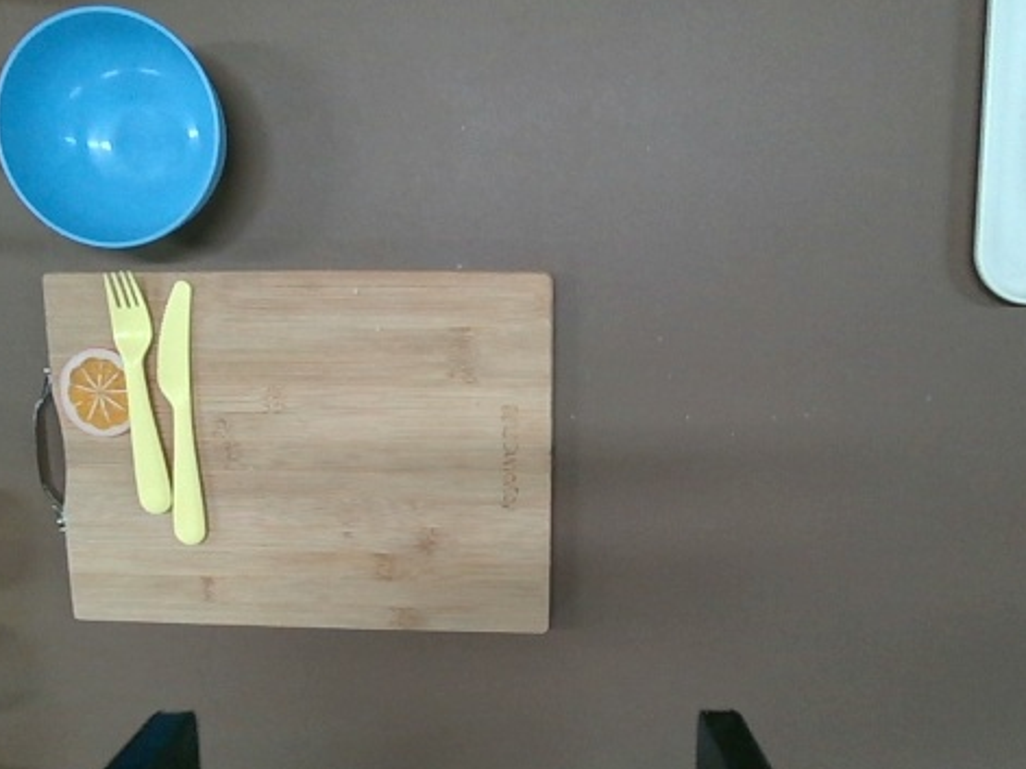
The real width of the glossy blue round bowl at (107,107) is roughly 131mm.
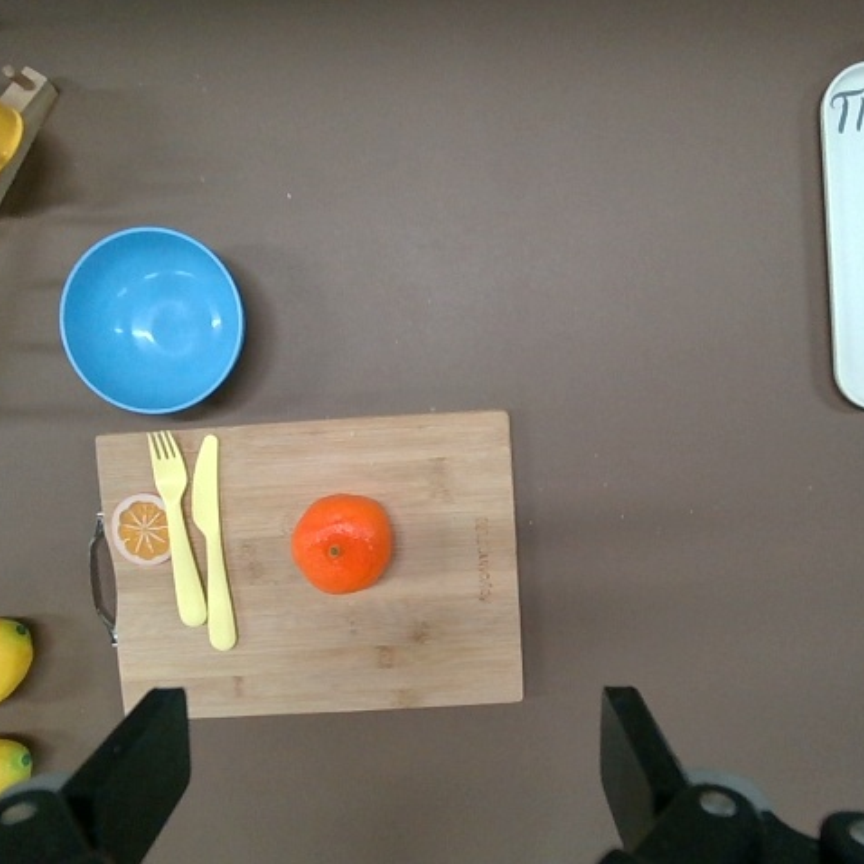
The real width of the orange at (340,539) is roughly 74mm.
